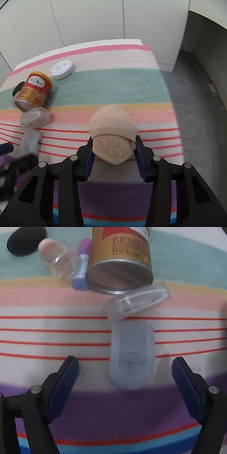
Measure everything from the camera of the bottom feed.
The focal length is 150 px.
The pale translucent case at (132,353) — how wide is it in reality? 41 millimeters
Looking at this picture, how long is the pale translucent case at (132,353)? 61 millimeters
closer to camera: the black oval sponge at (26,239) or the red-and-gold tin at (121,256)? The red-and-gold tin
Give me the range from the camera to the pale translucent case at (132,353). 127 millimeters
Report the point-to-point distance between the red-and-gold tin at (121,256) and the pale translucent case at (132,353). 78 millimeters
